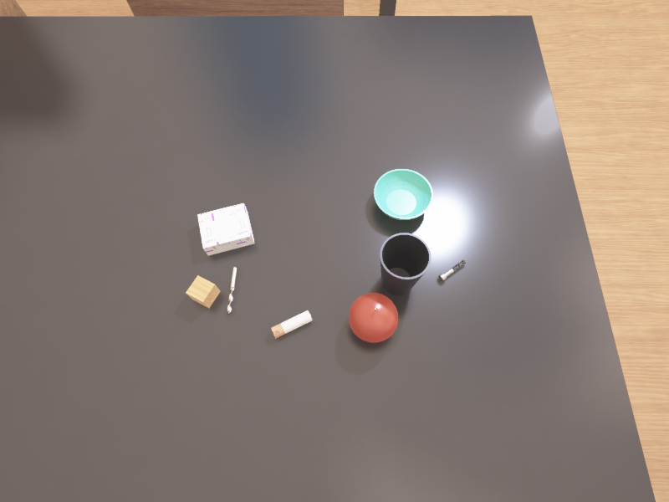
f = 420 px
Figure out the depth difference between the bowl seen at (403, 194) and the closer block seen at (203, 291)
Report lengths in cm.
about 10.4 cm
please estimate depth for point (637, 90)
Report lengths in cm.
about 205.0 cm
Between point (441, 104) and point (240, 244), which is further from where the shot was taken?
point (441, 104)
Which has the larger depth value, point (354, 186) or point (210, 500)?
point (354, 186)
